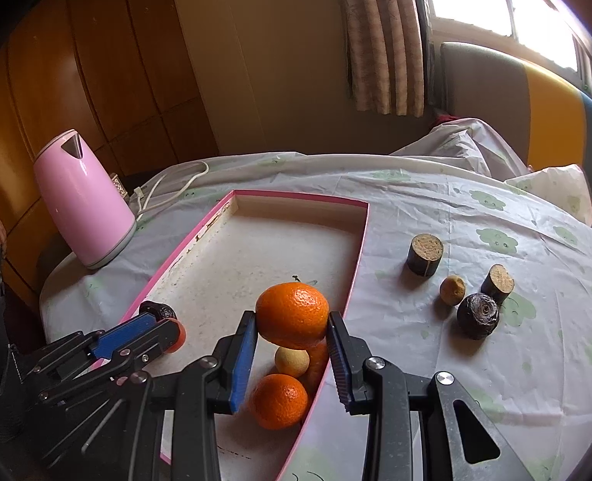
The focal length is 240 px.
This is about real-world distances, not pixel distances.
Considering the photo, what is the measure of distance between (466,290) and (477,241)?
80mm

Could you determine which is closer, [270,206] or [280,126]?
[270,206]

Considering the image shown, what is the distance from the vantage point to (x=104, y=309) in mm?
231

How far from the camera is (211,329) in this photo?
19.5 cm

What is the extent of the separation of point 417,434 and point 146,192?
65.6cm

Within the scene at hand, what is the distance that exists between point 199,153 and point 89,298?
1.457 metres

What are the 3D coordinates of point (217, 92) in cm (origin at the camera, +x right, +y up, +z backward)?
(-51.5, 100.4, -129.8)

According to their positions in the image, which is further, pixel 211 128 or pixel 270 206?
pixel 211 128

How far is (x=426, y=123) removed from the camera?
0.861 metres

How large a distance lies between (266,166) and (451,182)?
31.6cm

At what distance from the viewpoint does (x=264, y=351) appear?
175mm

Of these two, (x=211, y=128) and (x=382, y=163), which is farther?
(x=211, y=128)

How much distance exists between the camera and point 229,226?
1.005 feet

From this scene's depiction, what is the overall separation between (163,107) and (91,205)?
1.214 meters

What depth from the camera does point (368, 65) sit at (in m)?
0.746

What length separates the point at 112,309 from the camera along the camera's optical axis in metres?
0.229

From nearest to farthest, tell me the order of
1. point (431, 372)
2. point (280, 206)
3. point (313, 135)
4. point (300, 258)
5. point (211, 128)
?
point (431, 372), point (300, 258), point (280, 206), point (313, 135), point (211, 128)

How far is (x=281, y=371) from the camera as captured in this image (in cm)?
14.3

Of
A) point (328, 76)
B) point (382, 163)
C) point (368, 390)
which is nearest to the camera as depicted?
point (368, 390)

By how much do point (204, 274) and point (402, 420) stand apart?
0.787ft

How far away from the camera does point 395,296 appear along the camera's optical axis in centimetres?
20.0

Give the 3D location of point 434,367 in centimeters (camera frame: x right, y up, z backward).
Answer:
(11.0, -9.7, -14.2)

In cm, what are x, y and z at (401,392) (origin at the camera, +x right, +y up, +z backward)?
(3.4, -4.8, -5.9)
